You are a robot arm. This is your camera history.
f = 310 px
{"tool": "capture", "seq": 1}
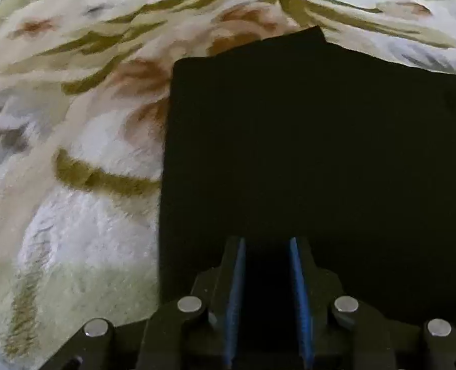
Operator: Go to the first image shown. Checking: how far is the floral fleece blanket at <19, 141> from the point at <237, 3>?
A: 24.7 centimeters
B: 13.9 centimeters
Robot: A
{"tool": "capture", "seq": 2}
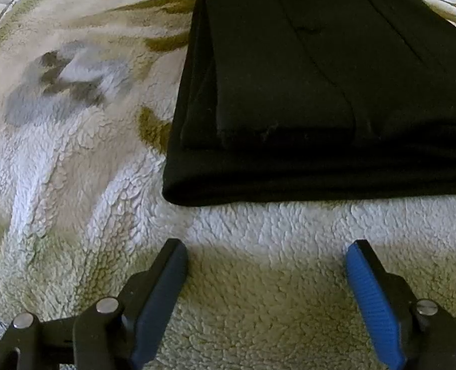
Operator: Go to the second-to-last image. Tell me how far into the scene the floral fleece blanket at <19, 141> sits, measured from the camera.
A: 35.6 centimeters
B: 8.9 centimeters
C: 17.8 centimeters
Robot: C
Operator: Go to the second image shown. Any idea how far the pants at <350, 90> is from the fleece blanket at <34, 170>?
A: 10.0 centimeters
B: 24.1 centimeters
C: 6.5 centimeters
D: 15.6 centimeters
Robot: D
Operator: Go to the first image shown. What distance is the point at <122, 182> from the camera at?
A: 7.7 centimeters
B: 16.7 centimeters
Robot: B
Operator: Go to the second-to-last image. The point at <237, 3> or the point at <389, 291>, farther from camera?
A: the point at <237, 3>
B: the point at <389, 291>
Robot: A
